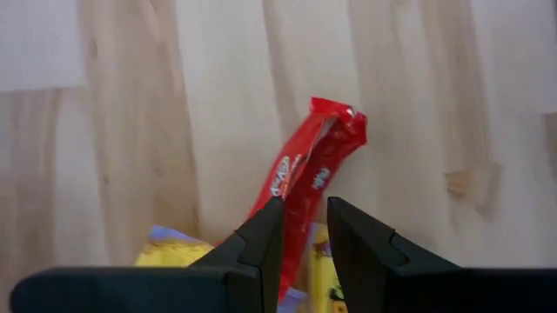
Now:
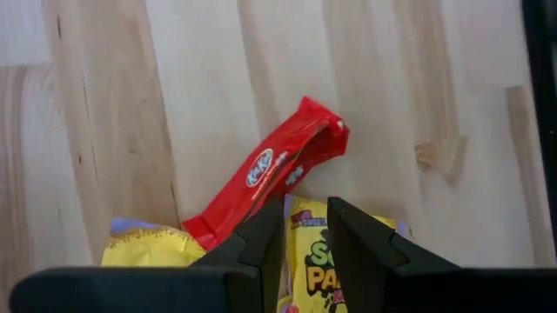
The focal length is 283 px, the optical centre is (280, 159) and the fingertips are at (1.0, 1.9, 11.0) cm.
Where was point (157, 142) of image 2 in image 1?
[182, 158]
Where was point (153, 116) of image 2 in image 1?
[179, 134]
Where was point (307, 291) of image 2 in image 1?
out of view
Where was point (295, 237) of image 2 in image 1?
[319, 268]
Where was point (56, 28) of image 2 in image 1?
[89, 52]
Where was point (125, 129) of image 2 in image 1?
[151, 149]
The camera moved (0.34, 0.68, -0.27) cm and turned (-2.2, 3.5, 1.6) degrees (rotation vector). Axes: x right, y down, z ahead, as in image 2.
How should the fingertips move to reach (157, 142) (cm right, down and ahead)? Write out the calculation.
Same point in image 1: (182, 158)
Lens distortion: small, but there's too little parallax to triangulate reliably
Estimated depth ≈ 13.5 cm
Right of the camera = (x − centre x) × depth / focal length = (157 − 280) × 13.5 / 283 = -5.9 cm
Down from the camera = (y − centre y) × depth / focal length = (142 − 159) × 13.5 / 283 = -0.8 cm
Offset = (right, down, depth) − fingertips = (-5.9, -0.8, 13.5) − (1.0, 1.9, 11.0) = (-6.9, -2.7, 2.5) cm
Would closing now pinch that exact spot? no
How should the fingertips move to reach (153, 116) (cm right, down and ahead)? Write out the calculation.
Same point in image 1: (179, 134)
Lens distortion: small
Without the rotation = (179, 134) rotated by (2.2, -3.5, -1.6) degrees = (158, 125)
Parallax in y = 125 − 116 = 9 px, too small to triangulate
Estimated depth ≈ 13.5 cm
Right of the camera = (x − centre x) × depth / focal length = (153 − 280) × 13.5 / 283 = -6.1 cm
Down from the camera = (y − centre y) × depth / focal length = (116 − 159) × 13.5 / 283 = -2.1 cm
Offset = (right, down, depth) − fingertips = (-6.1, -2.1, 13.5) − (1.0, 1.9, 11.0) = (-7.1, -4.0, 2.5) cm
Would closing now pinch that exact spot? no
